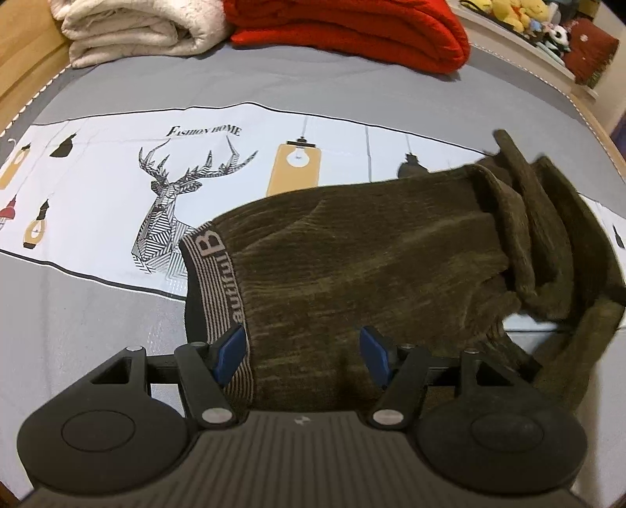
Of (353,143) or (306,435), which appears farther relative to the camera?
(353,143)

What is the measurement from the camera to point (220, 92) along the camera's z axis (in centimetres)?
45.2

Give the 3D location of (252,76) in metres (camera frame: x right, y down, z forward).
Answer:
(-0.103, -0.366, 0.486)

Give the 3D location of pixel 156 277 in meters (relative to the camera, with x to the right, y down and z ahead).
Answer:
(-0.157, 0.017, 0.284)

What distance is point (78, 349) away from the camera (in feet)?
0.774

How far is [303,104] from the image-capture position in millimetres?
444

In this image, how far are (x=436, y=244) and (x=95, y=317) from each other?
381mm

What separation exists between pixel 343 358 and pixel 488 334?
0.163 m

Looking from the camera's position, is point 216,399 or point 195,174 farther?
point 195,174

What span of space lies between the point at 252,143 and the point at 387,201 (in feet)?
0.677

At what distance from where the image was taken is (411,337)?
254mm

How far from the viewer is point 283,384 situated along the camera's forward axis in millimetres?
227

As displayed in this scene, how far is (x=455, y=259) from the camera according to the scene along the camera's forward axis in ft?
0.953

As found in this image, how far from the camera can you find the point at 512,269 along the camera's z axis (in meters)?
0.286

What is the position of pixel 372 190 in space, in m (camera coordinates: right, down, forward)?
(0.078, -0.082, 0.322)

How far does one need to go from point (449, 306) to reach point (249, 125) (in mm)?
368

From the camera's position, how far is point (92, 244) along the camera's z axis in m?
0.295

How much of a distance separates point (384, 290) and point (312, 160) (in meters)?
0.204

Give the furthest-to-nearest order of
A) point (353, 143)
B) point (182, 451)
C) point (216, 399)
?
point (353, 143) > point (216, 399) > point (182, 451)

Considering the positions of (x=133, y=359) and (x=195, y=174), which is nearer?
(x=133, y=359)

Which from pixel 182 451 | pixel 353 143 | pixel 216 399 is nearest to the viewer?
pixel 182 451

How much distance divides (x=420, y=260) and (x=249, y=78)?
46.5 cm

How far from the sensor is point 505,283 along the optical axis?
28.9 centimetres
